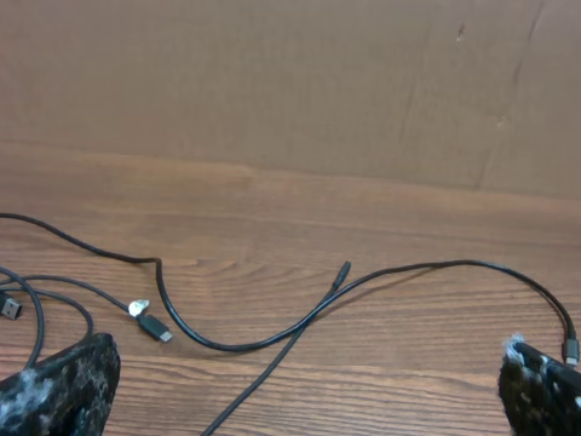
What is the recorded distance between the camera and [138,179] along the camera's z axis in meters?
0.542

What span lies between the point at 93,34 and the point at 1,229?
11.25 inches

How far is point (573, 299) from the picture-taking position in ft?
1.292

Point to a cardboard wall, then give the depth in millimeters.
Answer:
[291, 85], 561 millimeters

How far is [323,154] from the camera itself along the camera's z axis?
0.609 m

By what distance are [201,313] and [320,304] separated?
10.3 cm

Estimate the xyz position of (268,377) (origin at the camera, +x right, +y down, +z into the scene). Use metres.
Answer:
(-0.016, 0.116, 0.288)

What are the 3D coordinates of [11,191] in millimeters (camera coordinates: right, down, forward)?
(-332, -31, 486)

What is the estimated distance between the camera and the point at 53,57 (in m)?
0.555

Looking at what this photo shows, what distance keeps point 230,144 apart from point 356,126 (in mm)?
192

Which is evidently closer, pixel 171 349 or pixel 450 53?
pixel 171 349

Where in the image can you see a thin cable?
(272, 367)

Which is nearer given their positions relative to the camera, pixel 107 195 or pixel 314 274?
pixel 314 274

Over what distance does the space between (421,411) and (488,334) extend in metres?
0.115

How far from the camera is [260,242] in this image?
439 mm

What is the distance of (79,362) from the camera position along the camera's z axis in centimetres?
8.2

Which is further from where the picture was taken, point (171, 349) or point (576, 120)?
point (576, 120)

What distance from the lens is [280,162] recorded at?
2.025ft

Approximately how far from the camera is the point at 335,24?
52.2cm
